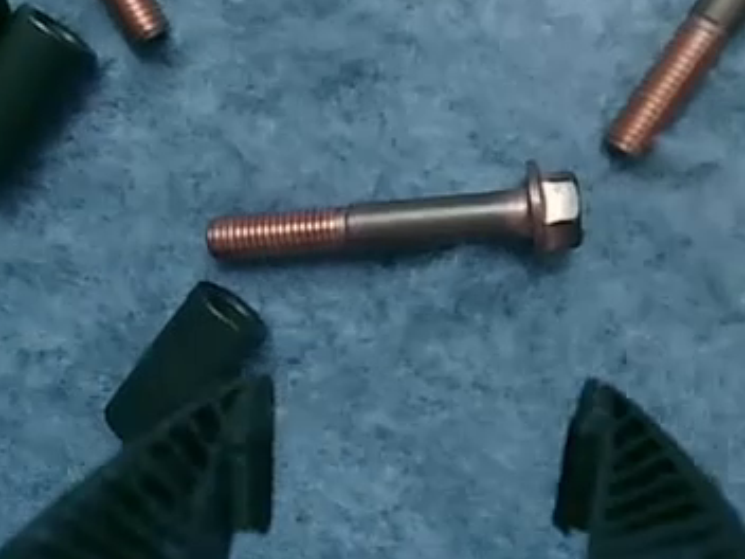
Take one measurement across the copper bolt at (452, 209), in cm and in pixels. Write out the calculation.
True size ≈ 6.5 cm
Edges: (254, 214), (580, 207)
Apparent size = √((580 − 254)² + (214 − 207)²) = 326 px
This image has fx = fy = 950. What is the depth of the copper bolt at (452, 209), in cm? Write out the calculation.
Depth = focal length × true size ÷ apparent size = 950 × 6.5 ÷ 326 = 18.9 cm
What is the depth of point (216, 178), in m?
0.20
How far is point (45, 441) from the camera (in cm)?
20.9
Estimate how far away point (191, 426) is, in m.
0.11
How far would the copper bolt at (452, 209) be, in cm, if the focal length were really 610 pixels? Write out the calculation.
Depth = focal length × true size ÷ apparent size = 610 × 6.5 ÷ 326 = 12.2 cm
